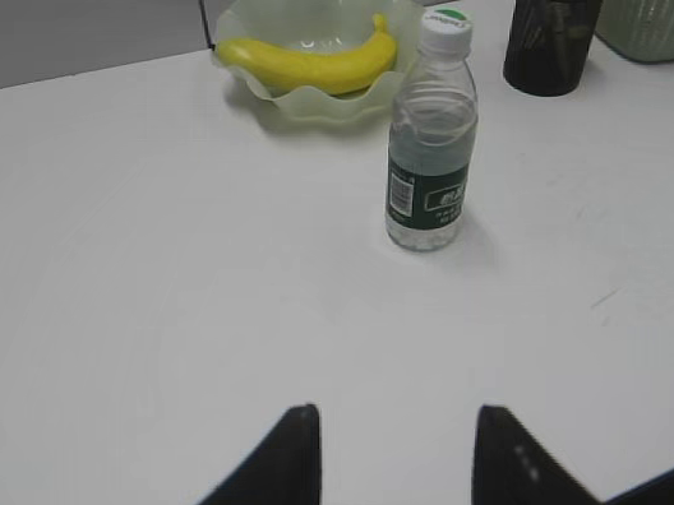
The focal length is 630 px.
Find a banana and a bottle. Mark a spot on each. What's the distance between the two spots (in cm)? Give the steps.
Banana: at (349, 70), depth: about 59.0 cm
Bottle: at (434, 124), depth: about 39.7 cm
Difference in the image plane: about 11.8 cm
Depth difference = 59.0 - 39.7 = 19.3 cm
Total distance = sqrt(difference in the image plane^2 + depth difference^2) = sqrt(11.8^2 + 19.3^2) = 22.6 cm
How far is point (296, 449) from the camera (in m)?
0.098
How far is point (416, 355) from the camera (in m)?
0.417
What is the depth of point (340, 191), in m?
0.522
